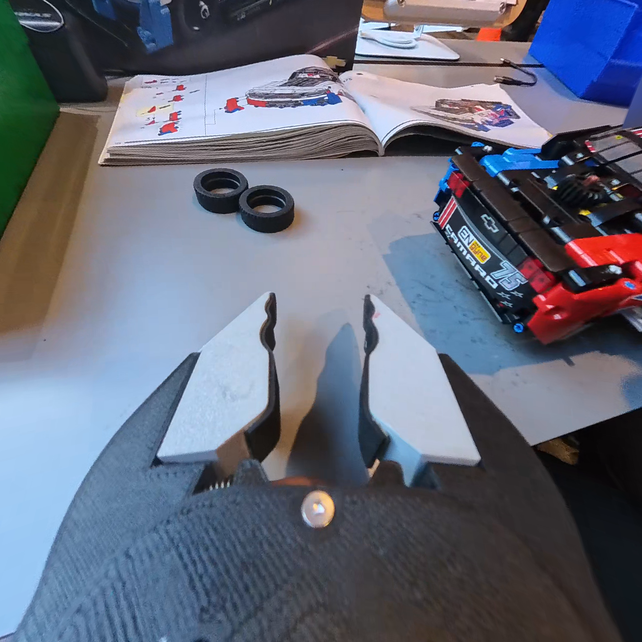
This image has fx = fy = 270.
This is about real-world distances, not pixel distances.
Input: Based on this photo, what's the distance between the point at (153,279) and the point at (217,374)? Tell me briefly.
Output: Just about 0.129 m.
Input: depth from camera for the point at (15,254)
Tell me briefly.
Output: Roughly 0.178 m.
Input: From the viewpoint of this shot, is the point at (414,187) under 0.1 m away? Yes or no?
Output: no
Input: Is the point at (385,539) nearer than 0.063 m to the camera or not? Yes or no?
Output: yes
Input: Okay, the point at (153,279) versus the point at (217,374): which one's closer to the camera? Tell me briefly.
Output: The point at (217,374) is closer to the camera.
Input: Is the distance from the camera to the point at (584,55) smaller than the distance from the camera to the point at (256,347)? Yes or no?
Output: no
